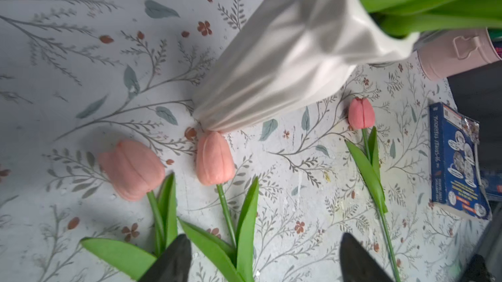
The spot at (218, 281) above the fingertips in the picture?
Nope.
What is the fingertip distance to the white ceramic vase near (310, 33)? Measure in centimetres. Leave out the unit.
8.4
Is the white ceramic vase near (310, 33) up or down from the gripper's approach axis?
up
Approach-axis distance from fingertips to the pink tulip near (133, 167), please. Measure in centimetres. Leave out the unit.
6.5
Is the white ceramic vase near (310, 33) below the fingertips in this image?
Nope.
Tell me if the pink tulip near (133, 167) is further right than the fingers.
Nope.
